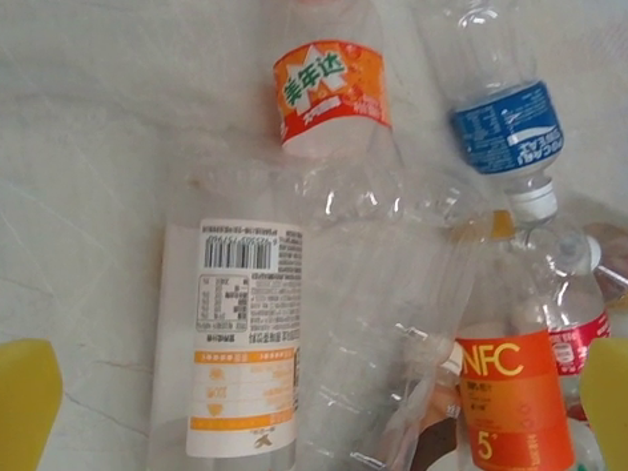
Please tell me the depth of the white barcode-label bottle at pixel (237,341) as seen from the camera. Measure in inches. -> The camera is 7.4 in from the white barcode-label bottle at pixel (237,341).
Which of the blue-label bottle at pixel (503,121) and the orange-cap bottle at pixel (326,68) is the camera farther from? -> The blue-label bottle is further.
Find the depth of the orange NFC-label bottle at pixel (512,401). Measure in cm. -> Roughly 29.2 cm from the viewpoint.
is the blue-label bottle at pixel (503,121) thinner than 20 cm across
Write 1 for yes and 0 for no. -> 1
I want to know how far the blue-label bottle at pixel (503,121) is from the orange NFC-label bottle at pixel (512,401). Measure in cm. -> 16.5 cm
